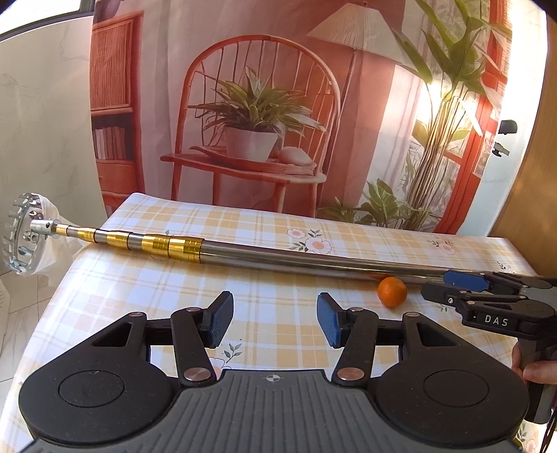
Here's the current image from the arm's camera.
[request] Which is closest to the camera between the point at (173, 211) and the point at (176, 184)? Reply in plain English.
[reply] Pretty sure it's the point at (173, 211).
[request] Which one is more in the foreground, the point at (263, 122) or the point at (394, 372)? Reply in plain English.
[reply] Should be the point at (394, 372).
[request] Depth reading at the point at (196, 97)? Reply in plain English.
[reply] 58.6 centimetres.
[request] Depth to the point at (240, 155), please. Reply in plain English.
[reply] About 67.5 centimetres from the camera.
[request] How far back from the lens is the point at (378, 132)? Reply in plain English.
[reply] Around 59.9 centimetres.
[request] How far is the point at (196, 97) to the point at (240, 155)? Reply in plain English.
[reply] I'd say 20.2 centimetres.
